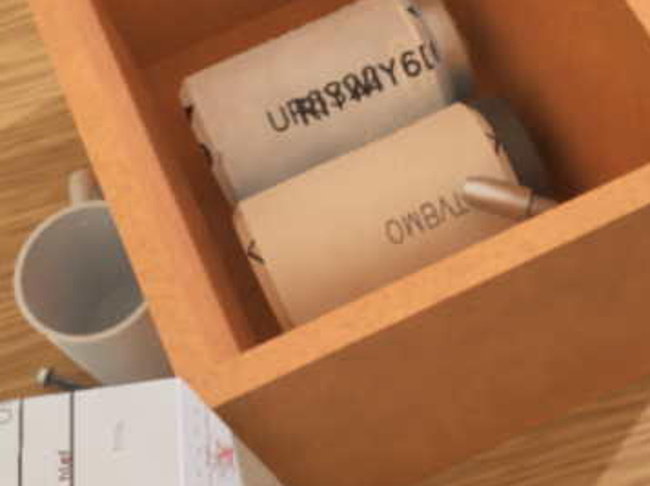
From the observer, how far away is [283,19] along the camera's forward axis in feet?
2.19

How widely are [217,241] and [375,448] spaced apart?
0.19 m

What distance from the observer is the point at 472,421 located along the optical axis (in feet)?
1.61

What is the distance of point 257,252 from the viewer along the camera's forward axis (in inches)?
20.55

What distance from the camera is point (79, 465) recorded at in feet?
0.97

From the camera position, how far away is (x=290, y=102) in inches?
21.87

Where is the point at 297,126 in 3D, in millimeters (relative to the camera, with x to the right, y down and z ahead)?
(-13, -57, 557)

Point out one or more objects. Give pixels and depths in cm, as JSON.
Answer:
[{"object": "jar", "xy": [385, 210], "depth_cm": 52.1}, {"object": "mug", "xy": [90, 292], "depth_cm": 59.5}, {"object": "plug", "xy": [503, 199], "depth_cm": 50.5}]

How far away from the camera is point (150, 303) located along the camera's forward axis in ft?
1.20

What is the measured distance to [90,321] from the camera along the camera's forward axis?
0.60 m

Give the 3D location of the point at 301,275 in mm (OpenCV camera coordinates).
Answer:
(-11, 15, 520)

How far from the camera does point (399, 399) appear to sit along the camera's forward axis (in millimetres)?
419

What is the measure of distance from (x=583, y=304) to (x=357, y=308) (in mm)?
104
